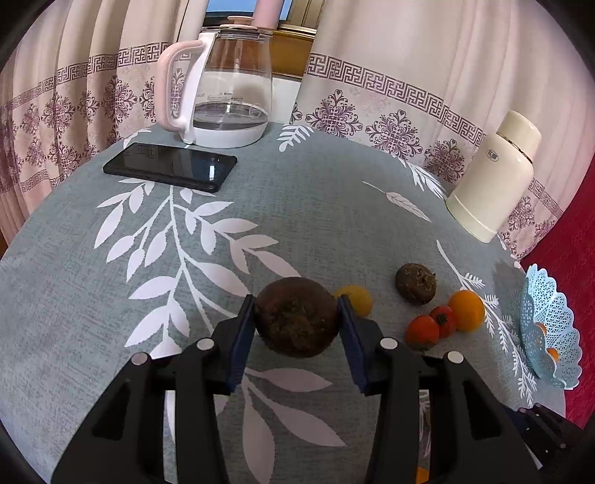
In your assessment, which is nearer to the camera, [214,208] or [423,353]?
[423,353]

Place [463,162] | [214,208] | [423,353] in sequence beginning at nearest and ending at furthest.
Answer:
[423,353] → [214,208] → [463,162]

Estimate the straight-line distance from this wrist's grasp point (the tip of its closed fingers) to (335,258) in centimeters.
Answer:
7.8

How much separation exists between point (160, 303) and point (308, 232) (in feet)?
0.458

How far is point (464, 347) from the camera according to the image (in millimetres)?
154

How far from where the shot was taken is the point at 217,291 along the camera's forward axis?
0.148 metres

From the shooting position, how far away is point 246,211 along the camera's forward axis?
21.2 centimetres

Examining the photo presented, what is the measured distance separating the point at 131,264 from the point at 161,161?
0.494 ft

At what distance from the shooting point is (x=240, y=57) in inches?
9.24

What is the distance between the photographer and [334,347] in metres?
0.139

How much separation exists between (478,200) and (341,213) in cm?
27.5

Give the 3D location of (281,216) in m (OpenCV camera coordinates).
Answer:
(-0.013, -0.026, 0.218)

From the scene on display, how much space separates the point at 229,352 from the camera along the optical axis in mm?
75

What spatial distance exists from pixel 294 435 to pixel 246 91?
38.9 cm

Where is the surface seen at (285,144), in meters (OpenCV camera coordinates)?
(-0.016, -0.160, 0.347)

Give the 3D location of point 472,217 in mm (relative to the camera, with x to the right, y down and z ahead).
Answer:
(313, -45, 312)

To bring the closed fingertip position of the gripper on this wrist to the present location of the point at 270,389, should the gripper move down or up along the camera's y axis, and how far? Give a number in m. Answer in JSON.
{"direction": "down", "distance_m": 0.048}

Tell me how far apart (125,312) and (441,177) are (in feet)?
2.331

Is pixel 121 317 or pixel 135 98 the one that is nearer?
pixel 121 317

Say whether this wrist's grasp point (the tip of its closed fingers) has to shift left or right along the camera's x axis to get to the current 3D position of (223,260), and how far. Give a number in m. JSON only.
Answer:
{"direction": "left", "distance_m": 0.054}

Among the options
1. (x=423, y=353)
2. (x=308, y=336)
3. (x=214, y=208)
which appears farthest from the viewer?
(x=214, y=208)

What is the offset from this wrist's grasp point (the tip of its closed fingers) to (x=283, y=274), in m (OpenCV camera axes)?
(-0.009, -0.011, 0.041)

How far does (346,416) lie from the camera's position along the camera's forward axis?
106 millimetres

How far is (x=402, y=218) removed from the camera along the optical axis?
0.886ft

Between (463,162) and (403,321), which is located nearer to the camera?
(403,321)

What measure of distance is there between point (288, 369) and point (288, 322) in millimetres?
44

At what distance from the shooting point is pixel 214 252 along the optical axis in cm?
17.0
